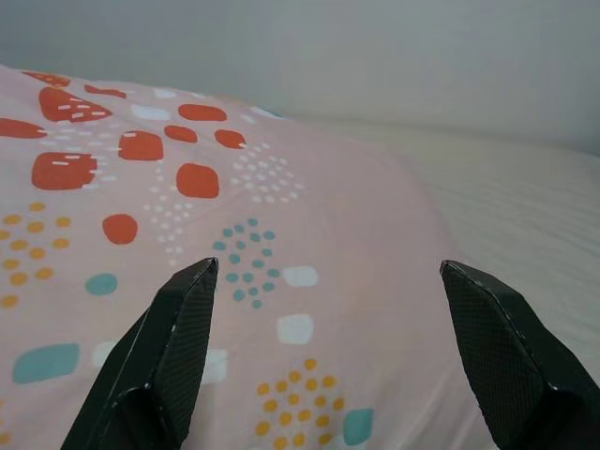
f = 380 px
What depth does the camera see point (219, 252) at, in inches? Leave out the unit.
9.3

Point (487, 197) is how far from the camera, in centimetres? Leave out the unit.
83.0

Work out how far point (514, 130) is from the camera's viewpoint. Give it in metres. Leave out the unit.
0.903

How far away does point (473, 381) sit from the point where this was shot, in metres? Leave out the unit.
0.092

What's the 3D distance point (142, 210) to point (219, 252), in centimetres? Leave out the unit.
5.4

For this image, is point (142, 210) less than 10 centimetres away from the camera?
No.

